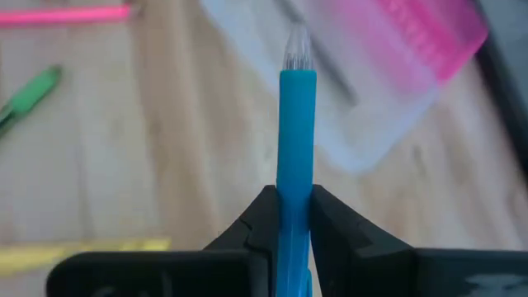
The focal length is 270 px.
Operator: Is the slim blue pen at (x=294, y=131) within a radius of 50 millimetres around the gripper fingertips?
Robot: yes
